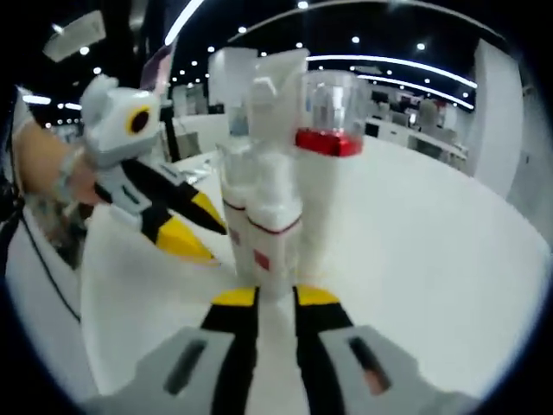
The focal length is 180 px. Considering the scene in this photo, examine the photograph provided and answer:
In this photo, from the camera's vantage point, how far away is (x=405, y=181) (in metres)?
0.360

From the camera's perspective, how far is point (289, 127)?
0.389 ft

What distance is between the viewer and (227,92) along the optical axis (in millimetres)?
3301

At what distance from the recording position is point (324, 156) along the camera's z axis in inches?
3.84

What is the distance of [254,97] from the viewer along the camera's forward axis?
12.7cm

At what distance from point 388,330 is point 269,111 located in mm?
206

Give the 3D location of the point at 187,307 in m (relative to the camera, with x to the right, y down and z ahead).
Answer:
(-0.081, 0.092, 0.131)

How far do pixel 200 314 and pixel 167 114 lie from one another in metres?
0.738

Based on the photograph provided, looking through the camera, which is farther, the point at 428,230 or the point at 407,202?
the point at 407,202

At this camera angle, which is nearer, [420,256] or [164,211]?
[164,211]

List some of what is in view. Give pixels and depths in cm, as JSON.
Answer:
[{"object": "pump bottle", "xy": [268, 233], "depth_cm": 10.2}]

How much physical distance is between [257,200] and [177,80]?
541.7cm

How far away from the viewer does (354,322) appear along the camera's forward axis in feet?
0.396

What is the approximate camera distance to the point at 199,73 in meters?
3.464

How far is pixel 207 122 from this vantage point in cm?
172.1

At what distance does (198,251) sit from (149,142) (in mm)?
123

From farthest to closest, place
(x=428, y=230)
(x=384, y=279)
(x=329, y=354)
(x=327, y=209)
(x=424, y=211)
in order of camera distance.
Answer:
(x=424, y=211) > (x=428, y=230) > (x=384, y=279) > (x=327, y=209) > (x=329, y=354)

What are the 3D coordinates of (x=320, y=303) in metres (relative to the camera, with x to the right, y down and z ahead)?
(0.021, 0.047, 0.076)
